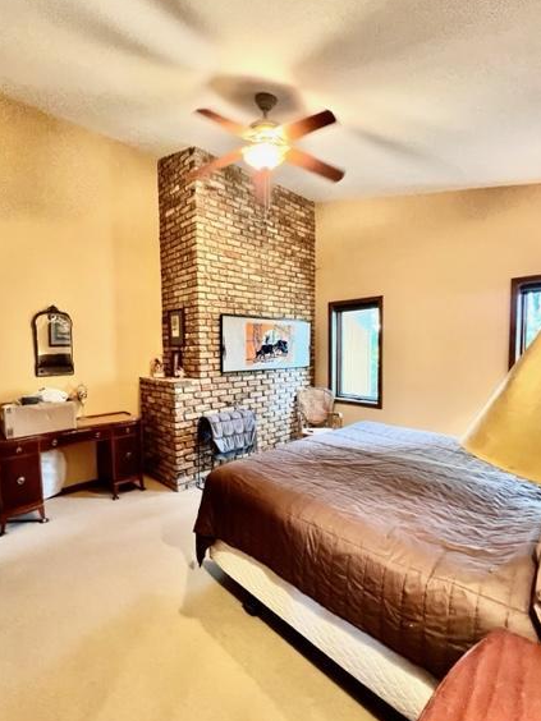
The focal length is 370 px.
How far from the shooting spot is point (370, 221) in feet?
14.6

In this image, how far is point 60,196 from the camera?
345cm

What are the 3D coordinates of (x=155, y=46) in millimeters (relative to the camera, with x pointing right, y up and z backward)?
(-676, 1834, -2219)

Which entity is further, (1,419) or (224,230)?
(224,230)

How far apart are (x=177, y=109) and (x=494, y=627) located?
3.65 meters

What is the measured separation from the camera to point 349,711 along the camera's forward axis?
147cm

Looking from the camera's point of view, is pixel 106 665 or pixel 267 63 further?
pixel 267 63

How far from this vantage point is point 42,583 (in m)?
2.21

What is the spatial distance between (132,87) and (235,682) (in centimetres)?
365

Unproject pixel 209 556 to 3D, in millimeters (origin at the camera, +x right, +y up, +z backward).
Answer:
(-403, -1286, -2389)

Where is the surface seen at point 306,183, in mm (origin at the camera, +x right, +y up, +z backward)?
(409, 2036, -4369)

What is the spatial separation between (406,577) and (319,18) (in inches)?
98.1

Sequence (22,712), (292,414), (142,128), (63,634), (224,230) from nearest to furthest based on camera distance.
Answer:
1. (22,712)
2. (63,634)
3. (142,128)
4. (224,230)
5. (292,414)

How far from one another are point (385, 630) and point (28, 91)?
4.15 meters

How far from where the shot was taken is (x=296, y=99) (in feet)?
8.35

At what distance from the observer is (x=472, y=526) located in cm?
159

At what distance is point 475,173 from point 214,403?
122 inches

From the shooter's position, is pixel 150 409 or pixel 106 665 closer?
pixel 106 665

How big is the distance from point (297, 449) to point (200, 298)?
1.93 meters

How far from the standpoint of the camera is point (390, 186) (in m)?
3.78

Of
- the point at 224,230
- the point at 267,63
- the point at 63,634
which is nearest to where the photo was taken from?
the point at 63,634

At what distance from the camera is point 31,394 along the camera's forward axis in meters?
3.29

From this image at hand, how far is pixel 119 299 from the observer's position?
391 centimetres
